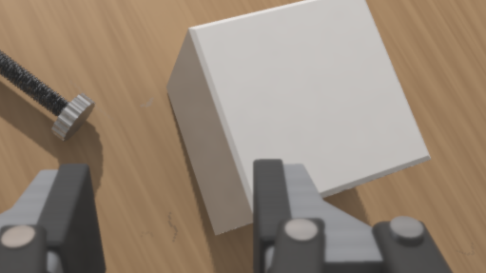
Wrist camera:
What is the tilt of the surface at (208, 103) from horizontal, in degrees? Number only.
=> 90
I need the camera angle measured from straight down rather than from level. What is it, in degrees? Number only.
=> 19
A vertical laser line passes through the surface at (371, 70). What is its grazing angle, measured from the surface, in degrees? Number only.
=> 90
